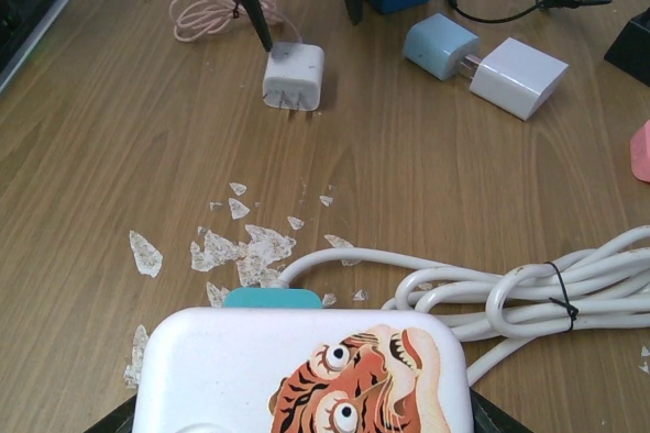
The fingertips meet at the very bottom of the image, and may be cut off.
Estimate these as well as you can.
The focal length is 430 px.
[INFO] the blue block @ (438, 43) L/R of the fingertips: Right
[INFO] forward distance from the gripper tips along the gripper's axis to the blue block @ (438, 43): 30.4 cm
